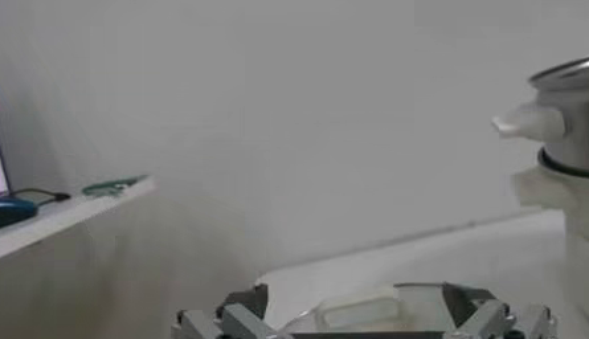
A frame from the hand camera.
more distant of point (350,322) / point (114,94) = point (114,94)
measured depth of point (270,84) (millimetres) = 698
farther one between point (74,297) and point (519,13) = point (74,297)
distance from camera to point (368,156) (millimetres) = 684
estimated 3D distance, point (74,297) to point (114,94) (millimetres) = 397
